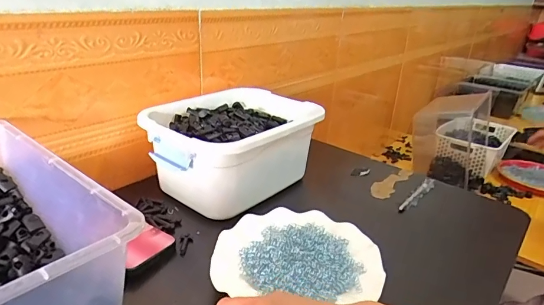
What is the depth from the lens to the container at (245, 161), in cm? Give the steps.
Opposite edges: (136, 119), (323, 118)
True size across the view ≈ 29.0 cm
Apparent size = sqrt((323 - 136)^2 + (119 - 118)^2) = 187 px
Focal length ≈ 380 px
Distance from the camera = focal length * true size / apparent size = 380 * 29.0 / 187 = 58.9 cm
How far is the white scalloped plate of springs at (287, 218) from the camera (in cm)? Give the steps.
Opposite edges: (210, 262), (385, 274)
True size across the view ≈ 20.8 cm
Apparent size = sqrt((385 - 210)^2 + (274 - 262)^2) = 175 px
Distance from the camera = focal length * true size / apparent size = 380 * 20.8 / 175 = 45.2 cm
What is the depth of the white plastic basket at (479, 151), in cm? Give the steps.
Opposite edges: (438, 126), (502, 157)
True size across the view ≈ 23.6 cm
Apparent size = sqrt((502 - 438)^2 + (157 - 126)^2) = 71 px
Distance from the camera = focal length * true size / apparent size = 380 * 23.6 / 71 = 126.3 cm
